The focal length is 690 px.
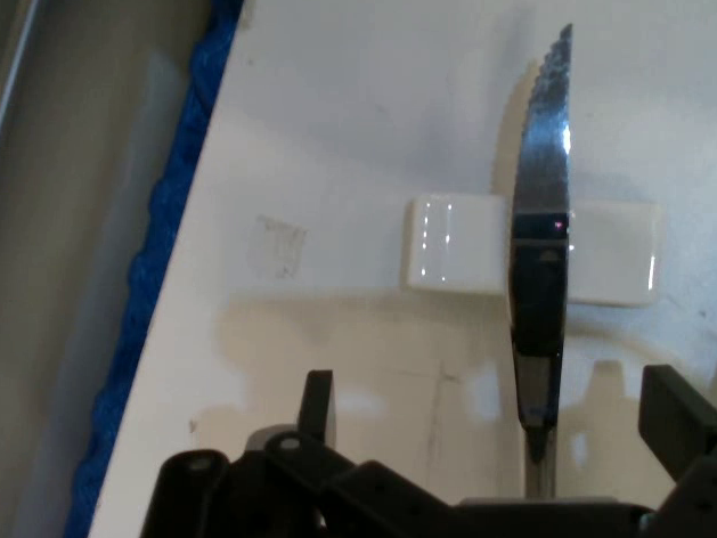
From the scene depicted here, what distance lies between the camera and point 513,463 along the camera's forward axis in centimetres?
22.3

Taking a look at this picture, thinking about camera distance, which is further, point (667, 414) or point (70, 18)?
point (70, 18)

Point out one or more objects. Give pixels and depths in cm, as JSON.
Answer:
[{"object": "steel knife", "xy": [542, 222], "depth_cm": 19.7}]

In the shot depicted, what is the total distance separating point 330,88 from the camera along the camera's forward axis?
0.242 meters

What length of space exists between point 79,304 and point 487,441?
12.93 inches

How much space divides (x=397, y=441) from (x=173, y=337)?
88 millimetres

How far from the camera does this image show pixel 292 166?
0.243 m

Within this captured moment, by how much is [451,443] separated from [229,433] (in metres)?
0.078

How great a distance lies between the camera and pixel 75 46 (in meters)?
0.378

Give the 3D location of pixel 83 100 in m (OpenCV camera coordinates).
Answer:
(-0.158, -0.097, 0.400)

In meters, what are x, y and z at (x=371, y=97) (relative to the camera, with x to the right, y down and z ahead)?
(0.004, -0.059, 0.239)

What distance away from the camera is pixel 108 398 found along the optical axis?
47.7 centimetres

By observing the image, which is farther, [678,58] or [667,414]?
[678,58]

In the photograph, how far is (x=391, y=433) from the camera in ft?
0.759

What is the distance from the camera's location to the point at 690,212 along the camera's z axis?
0.216 metres

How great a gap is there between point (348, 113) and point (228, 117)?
0.145ft

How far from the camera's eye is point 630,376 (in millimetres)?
217

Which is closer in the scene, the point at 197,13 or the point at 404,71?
the point at 404,71
